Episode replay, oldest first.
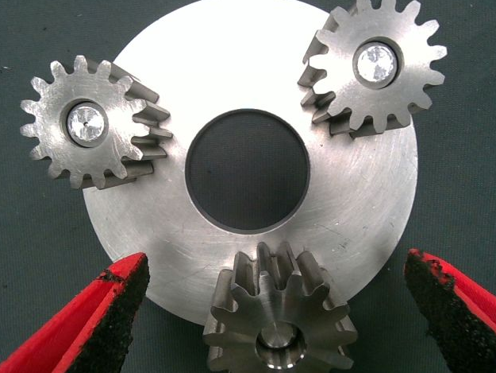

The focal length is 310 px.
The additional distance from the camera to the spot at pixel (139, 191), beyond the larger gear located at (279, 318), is 0.025 metres.
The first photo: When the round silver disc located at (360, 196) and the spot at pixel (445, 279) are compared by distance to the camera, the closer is the spot at pixel (445, 279).
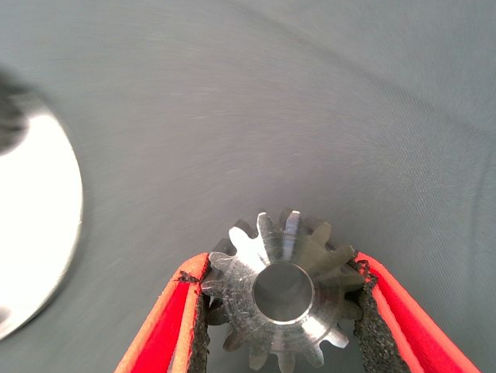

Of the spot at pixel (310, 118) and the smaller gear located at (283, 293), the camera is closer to the smaller gear located at (283, 293).
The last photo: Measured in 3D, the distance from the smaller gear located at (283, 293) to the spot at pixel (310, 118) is 0.104 metres.
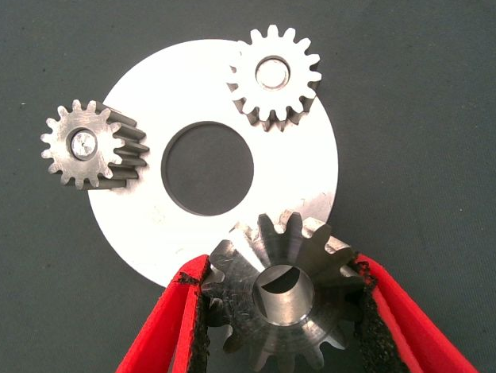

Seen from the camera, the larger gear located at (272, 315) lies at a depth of 0.077 metres.
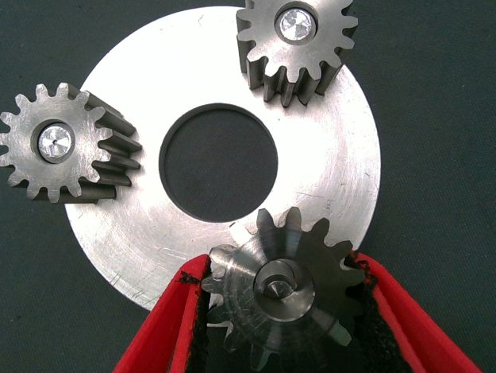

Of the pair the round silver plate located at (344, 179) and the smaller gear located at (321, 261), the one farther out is the round silver plate.
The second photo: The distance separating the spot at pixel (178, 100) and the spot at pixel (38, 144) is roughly 0.069 metres.
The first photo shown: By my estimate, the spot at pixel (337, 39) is 0.092 metres from the camera.
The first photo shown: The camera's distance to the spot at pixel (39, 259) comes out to 0.138 metres.
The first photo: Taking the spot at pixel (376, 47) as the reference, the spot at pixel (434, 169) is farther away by 0.035 metres.
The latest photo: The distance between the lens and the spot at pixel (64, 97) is 0.109 metres.
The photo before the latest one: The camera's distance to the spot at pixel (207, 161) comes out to 0.174 metres.
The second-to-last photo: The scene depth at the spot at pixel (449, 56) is 0.165 metres.
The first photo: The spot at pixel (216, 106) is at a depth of 0.121 metres.
